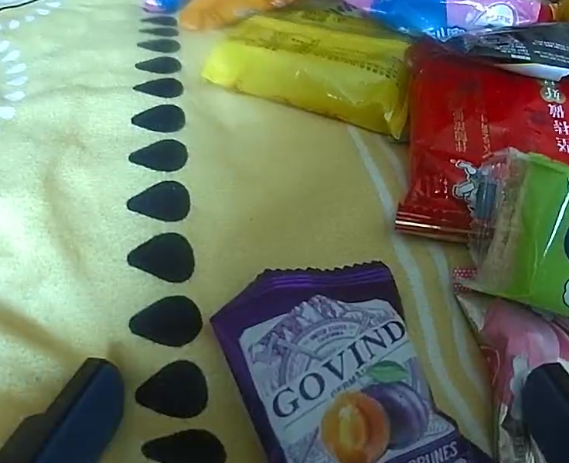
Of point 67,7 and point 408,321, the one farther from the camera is point 67,7.
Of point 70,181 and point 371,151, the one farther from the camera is point 371,151.
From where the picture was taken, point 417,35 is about 6.5 inches away.
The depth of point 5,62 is 6.5 inches.
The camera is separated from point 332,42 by 6.8 inches.
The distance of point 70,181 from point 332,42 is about 4.3 inches.
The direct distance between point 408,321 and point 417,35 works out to 4.4 inches.
